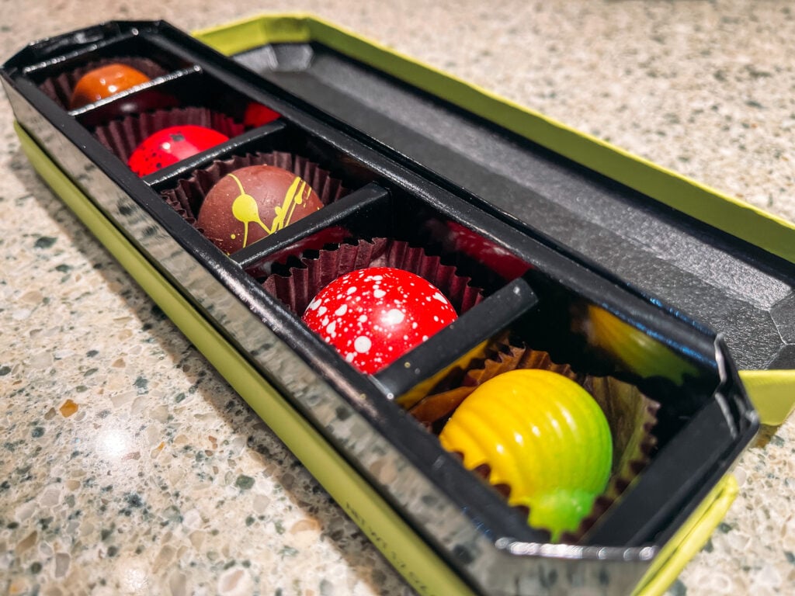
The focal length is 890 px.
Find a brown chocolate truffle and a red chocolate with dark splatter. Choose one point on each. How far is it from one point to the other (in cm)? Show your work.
Brown chocolate truffle: pixel (254, 205), depth ≈ 20.5 cm
Red chocolate with dark splatter: pixel (172, 147), depth ≈ 22.9 cm
Offset in the image plane ≈ 3.0 cm
Depth offset = 22.9 - 20.5 = 2.4 cm
Straight-line distance = √(offset in the image plane² + depth offset²) = √(3.0² + 2.4²) = 3.8 cm
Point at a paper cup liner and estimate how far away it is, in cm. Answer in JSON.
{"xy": [602, 389], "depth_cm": 17.7}
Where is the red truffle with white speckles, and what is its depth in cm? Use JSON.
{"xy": [377, 315], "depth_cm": 17.9}
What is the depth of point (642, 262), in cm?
22.0
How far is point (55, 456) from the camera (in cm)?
18.7
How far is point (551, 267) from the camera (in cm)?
17.5
